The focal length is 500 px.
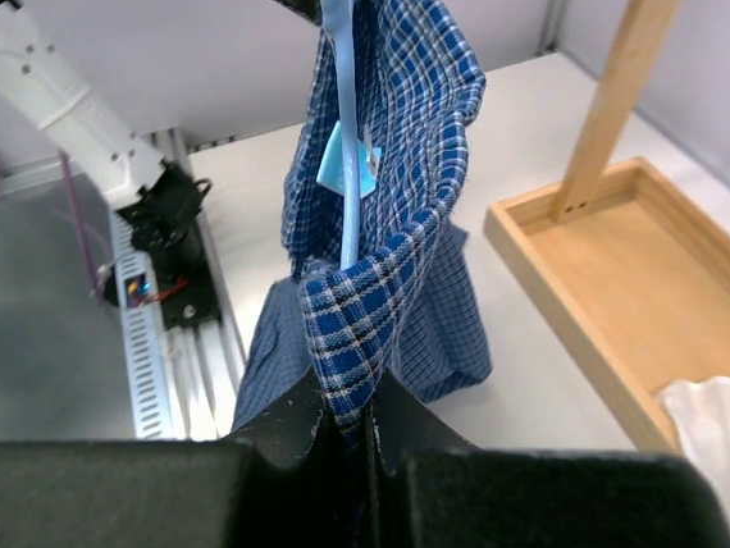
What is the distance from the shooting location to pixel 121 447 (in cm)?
3.4

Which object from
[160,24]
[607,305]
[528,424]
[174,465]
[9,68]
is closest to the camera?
[174,465]

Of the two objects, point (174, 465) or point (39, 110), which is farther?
point (39, 110)

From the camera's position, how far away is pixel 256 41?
0.79m

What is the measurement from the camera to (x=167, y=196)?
0.54m

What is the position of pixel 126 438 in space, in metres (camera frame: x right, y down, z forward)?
(-0.251, 0.173, 0.521)

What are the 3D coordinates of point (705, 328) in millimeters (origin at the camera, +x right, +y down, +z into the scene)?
(390, 62, 571)

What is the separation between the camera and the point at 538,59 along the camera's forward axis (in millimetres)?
929

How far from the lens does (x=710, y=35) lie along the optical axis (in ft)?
2.29

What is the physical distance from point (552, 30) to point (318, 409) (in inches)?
42.25

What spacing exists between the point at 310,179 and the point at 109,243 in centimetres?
61.2

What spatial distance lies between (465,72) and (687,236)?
638 mm

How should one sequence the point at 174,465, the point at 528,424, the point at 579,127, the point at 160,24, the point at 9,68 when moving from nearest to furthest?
1. the point at 174,465
2. the point at 9,68
3. the point at 528,424
4. the point at 160,24
5. the point at 579,127

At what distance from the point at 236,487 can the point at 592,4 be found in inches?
41.21

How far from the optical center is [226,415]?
532 millimetres

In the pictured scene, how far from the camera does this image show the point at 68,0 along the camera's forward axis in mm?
653

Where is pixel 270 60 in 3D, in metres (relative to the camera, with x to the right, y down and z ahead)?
(-0.154, -0.349, 0.819)

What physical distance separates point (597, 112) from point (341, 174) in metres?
0.47

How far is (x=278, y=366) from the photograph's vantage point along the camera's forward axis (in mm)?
532

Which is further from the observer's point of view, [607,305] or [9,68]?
[607,305]

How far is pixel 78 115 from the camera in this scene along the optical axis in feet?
1.52

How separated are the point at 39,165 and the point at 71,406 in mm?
439
